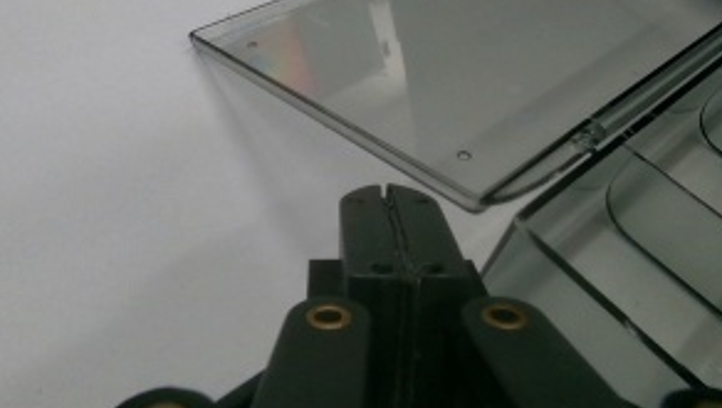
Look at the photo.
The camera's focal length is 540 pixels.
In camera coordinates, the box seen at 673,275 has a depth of 15.4cm.
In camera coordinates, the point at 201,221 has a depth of 14.2cm.
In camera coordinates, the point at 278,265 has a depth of 13.8cm.
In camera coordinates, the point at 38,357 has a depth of 11.5cm.
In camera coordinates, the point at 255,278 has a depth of 13.5cm.
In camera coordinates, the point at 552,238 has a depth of 15.6cm.
